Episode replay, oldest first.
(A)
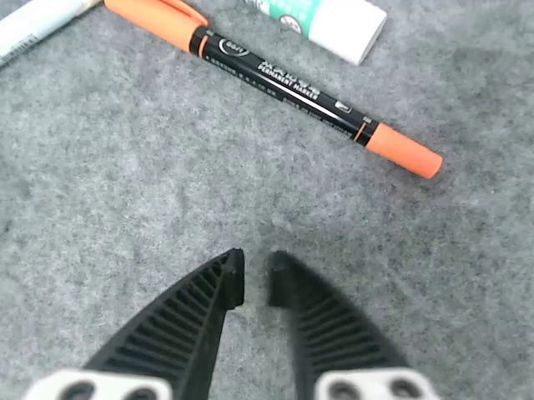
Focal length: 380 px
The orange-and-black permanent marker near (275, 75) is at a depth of 13.6 centimeters.
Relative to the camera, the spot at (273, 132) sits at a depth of 14.3 centimeters.
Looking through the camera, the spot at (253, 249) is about 13.7 centimeters away.
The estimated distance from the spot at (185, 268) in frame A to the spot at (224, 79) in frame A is 7.4 centimeters.
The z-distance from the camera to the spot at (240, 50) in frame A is 13.9 centimeters.
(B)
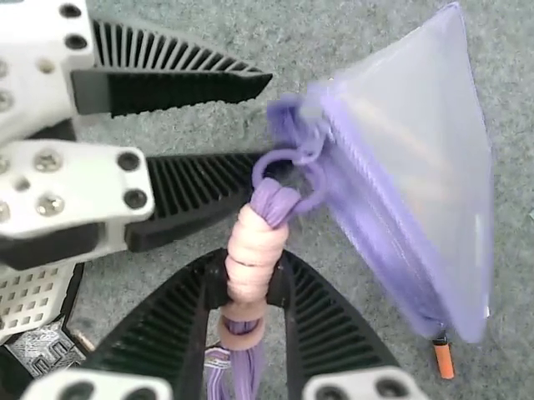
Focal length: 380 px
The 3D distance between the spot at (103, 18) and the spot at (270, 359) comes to 24.6 centimeters.
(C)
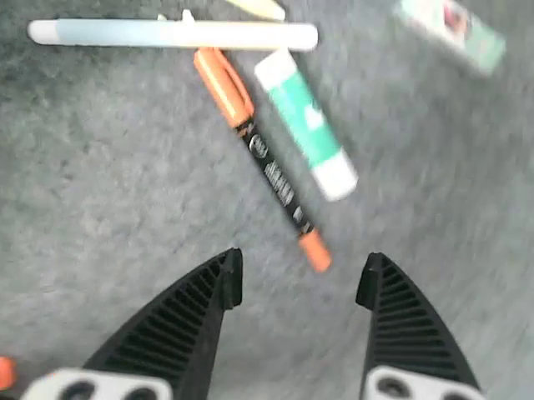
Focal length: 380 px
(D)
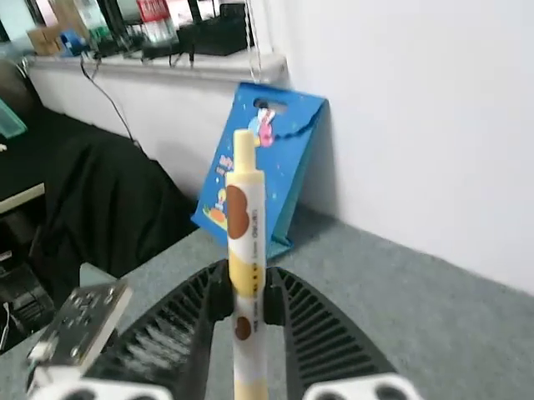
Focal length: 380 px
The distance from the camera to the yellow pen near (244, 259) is 11.8 centimeters.
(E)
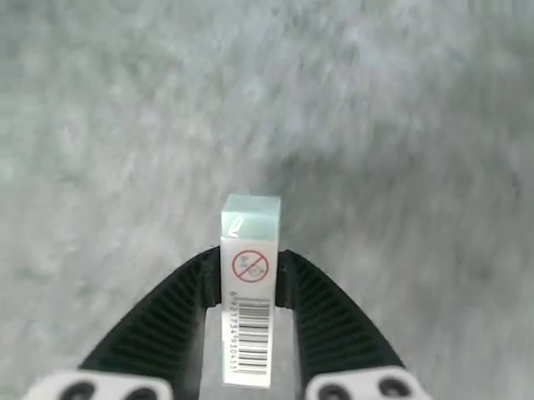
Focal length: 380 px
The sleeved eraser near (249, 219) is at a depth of 11.3 centimeters.
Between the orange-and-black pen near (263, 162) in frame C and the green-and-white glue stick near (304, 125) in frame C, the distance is 3.2 centimeters.
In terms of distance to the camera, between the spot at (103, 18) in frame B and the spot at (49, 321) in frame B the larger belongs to the spot at (49, 321) in frame B.
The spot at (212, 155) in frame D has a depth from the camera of 86.3 centimeters.
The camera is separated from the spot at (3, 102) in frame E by 12.9 centimeters.
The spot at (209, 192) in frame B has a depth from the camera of 11.9 centimeters.
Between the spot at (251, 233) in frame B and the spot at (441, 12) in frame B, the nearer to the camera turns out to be the spot at (251, 233) in frame B.
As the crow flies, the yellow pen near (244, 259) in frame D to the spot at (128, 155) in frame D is 74.9 centimeters.
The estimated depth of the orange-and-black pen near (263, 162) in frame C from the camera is 21.6 centimeters.
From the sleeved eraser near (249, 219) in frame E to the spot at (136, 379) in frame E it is 5.3 centimeters.
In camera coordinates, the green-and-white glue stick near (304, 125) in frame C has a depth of 20.3 centimeters.
